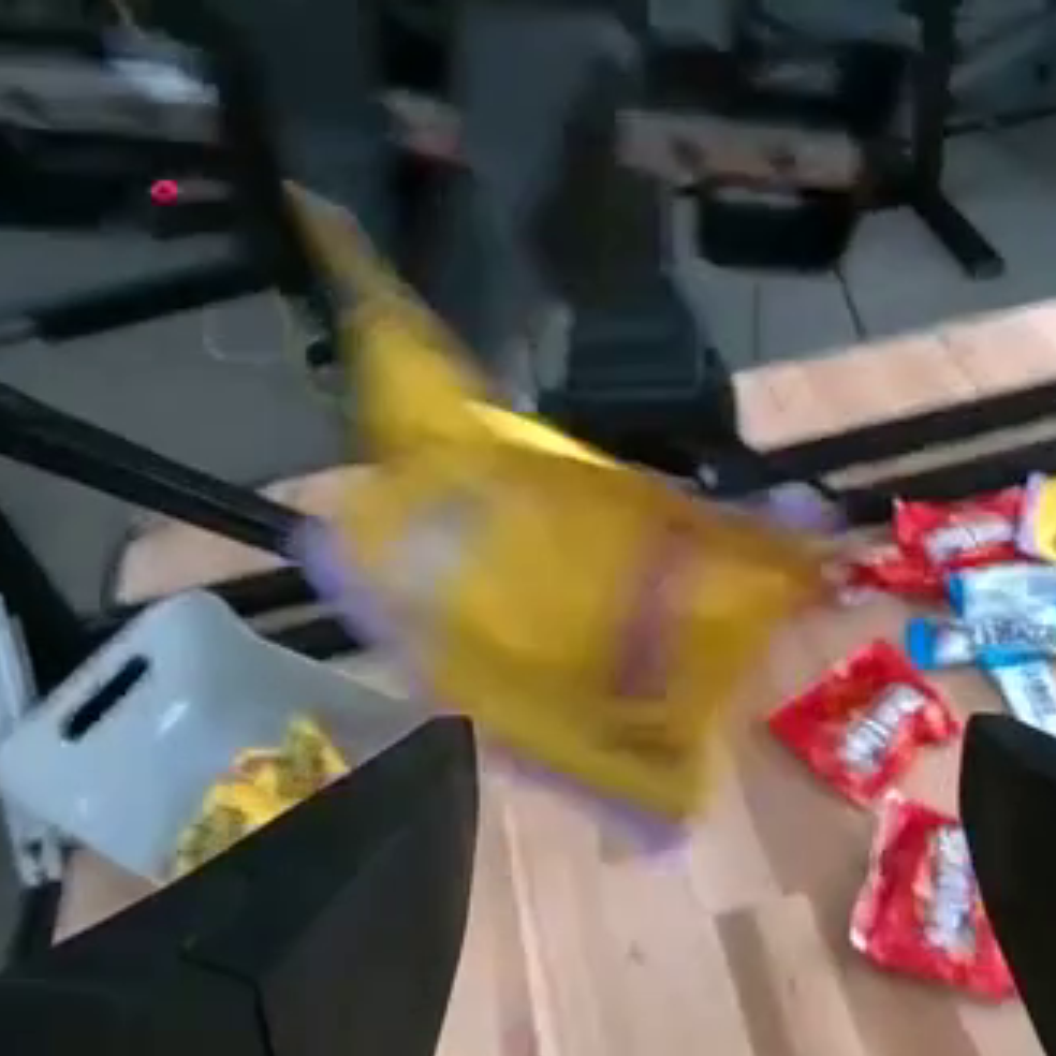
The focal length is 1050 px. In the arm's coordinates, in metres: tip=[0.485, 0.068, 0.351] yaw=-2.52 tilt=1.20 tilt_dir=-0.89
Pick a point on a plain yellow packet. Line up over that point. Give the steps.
Plain yellow packet: at (590, 594)
Where the gripper would land: below the picture
Offset right in the picture ≈ -0.015 m
Offset up in the picture ≈ 0.019 m
Picture right, in the arm's axes = (cos(yaw), sin(yaw)) = (cos(-2.52), sin(-2.52)) = (-0.813, -0.582)
Picture up, in the arm's axes = (-sin(yaw), cos(yaw)) = (0.582, -0.813)
Move = offset right × picture right + offset up × picture up = -0.015 × (-0.813, -0.582) + 0.019 × (0.582, -0.813) = (0.023, -0.007) m
Goal = tip + move = (0.485, 0.068) + (0.023, -0.007) = (0.508, 0.061) m
Length of the move = √(0.023² + (-0.007)²) = 0.024 m
Lined up already (within 0.02 m)? 0.024 ≥ 0.02, so no
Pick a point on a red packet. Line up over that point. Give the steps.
Red packet: at (854, 726)
Where the gripper would land: below the picture
Offset right in the picture ≈ 0.051 m
Offset up in the picture ≈ 0.276 m
Picture right, in the arm's axes = (cos(yaw), sin(yaw)) = (cos(-2.52), sin(-2.52)) = (-0.813, -0.582)
Picture up, in the arm's axes = (-sin(yaw), cos(yaw)) = (0.582, -0.813)
Move = offset right × picture right + offset up × picture up = 0.051 × (-0.813, -0.582) + 0.276 × (0.582, -0.813) = (0.119, -0.254) m
Goal = tip + move = (0.485, 0.068) + (0.119, -0.254) = (0.604, -0.186) m
Length of the move = √(0.119² + (-0.254)²) = 0.280 m
Lined up already (within 0.02 m)? 0.280 ≥ 0.02, so no
